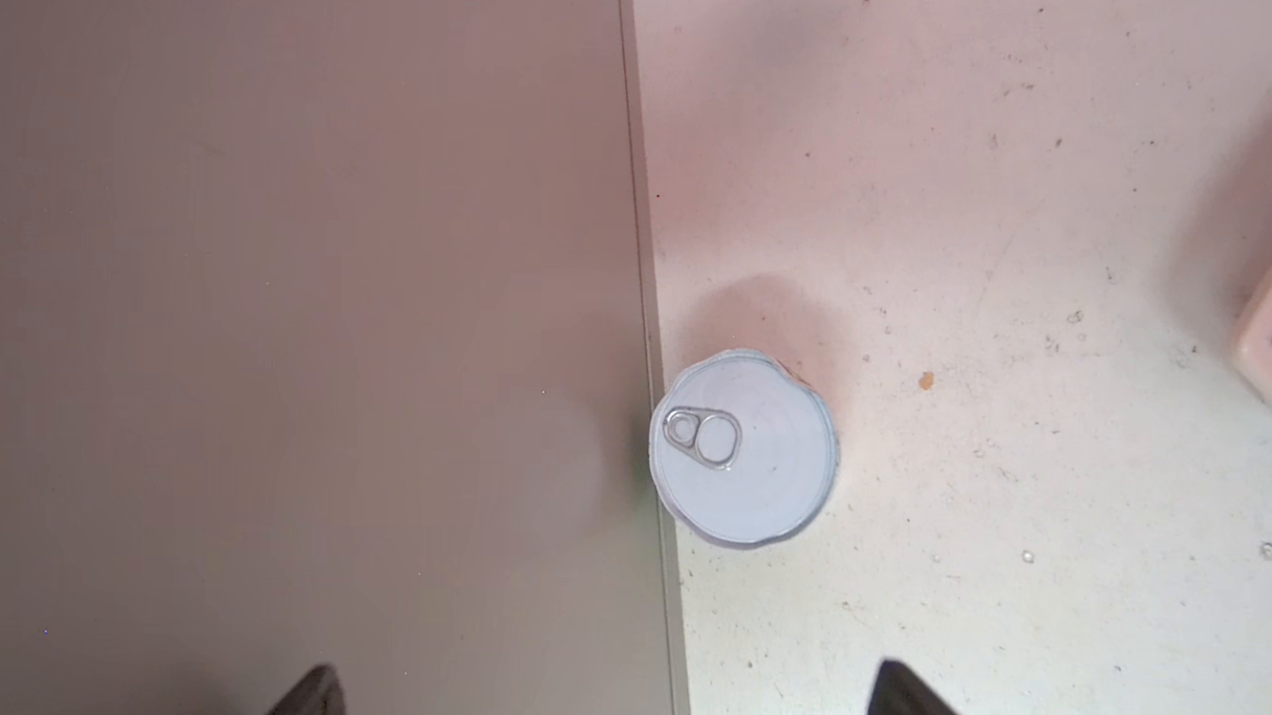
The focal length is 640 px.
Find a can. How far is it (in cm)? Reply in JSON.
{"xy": [744, 448], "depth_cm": 25.8}
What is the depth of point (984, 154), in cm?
30.0
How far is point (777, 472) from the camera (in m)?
0.252
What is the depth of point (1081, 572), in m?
0.259
